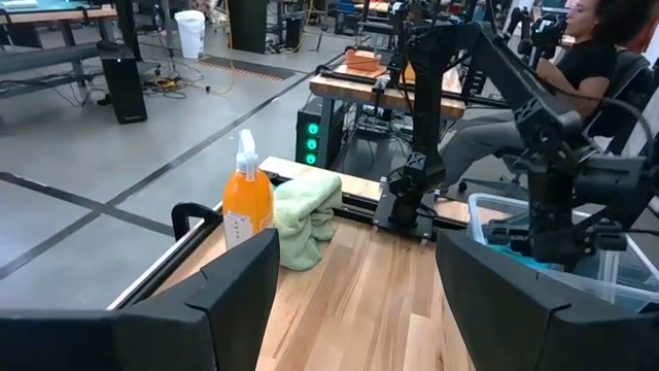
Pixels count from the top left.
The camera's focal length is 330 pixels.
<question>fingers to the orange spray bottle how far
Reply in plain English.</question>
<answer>Right now, the orange spray bottle is 0.438 m from the gripper tips.</answer>
